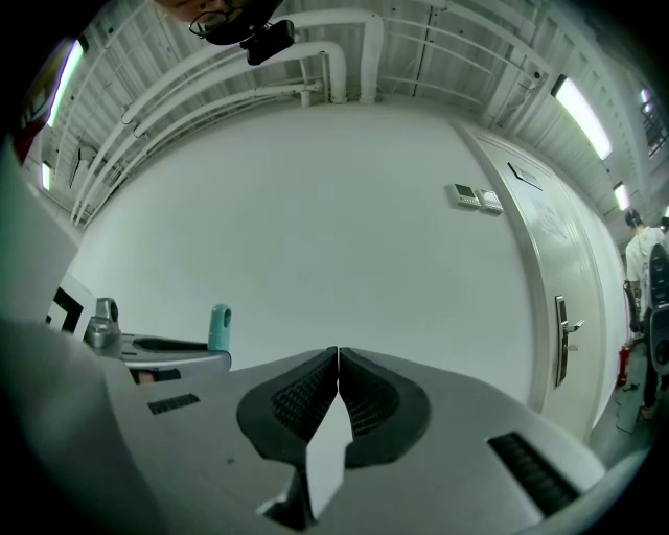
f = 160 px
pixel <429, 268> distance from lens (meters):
0.329
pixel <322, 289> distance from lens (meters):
0.318
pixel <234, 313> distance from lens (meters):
0.301
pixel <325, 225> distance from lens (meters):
0.373
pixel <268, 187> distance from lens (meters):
0.428
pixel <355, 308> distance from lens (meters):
0.303
